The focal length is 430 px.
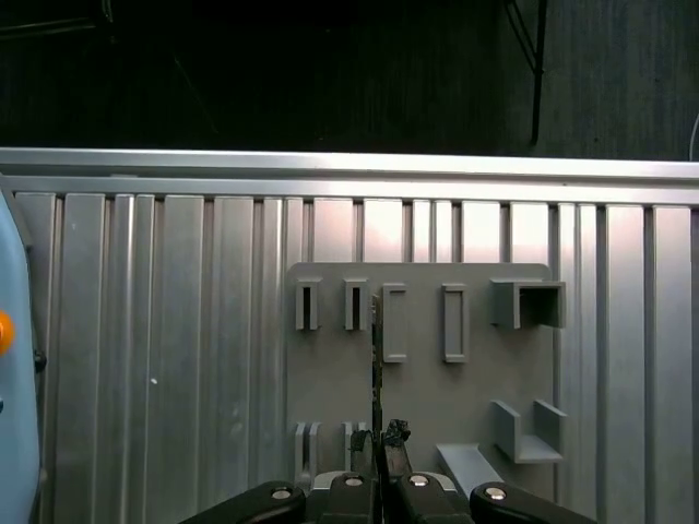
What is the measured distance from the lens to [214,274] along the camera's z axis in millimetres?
341

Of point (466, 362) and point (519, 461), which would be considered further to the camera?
point (466, 362)

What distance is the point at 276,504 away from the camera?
0.10 m

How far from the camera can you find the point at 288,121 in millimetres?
1154

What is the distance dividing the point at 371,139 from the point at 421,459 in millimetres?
960

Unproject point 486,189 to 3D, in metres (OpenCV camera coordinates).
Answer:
(0.112, -0.063, 0.348)

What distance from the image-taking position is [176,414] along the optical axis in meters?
0.34

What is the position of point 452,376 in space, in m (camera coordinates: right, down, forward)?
(0.081, 0.084, 0.336)

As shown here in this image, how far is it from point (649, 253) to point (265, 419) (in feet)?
1.11

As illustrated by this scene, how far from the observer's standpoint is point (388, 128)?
1161mm

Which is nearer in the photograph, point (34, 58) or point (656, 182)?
point (656, 182)

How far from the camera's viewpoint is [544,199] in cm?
34.8

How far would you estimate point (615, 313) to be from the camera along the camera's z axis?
346 mm

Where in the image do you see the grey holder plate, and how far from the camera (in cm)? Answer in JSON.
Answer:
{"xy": [437, 399], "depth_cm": 33.5}

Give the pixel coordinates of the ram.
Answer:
[376,348]

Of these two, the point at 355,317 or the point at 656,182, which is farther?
the point at 656,182

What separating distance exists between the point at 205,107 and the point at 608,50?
44.24 inches

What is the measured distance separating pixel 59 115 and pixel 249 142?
0.51 meters

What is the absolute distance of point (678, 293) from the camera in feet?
1.14
